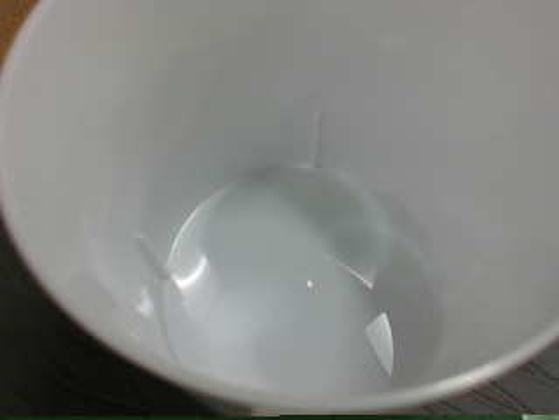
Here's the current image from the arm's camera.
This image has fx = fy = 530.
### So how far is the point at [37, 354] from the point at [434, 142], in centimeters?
Around 10.1 centimeters

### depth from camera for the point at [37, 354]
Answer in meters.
Around 0.126 meters

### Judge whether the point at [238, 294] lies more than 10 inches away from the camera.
No

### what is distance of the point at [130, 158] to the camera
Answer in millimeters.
Around 94 millimeters

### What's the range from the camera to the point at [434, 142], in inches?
Around 4.1 inches

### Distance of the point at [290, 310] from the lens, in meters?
Around 0.120 meters

